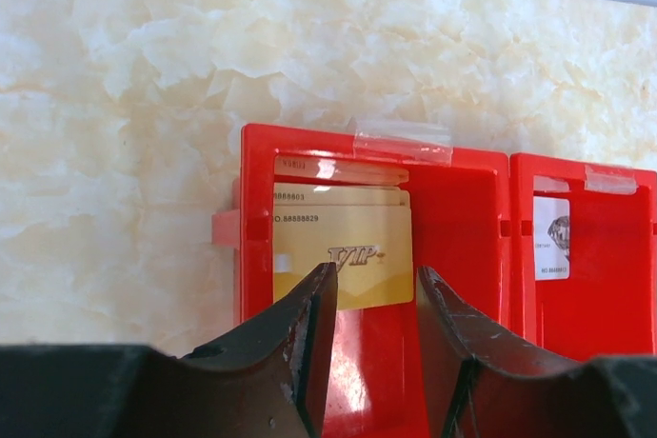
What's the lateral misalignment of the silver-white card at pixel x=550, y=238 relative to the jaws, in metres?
0.118 metres to the right
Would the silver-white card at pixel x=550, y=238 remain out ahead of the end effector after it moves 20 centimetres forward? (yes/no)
No
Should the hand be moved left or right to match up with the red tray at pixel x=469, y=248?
Right
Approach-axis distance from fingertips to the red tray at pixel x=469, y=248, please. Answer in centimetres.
3.8 centimetres
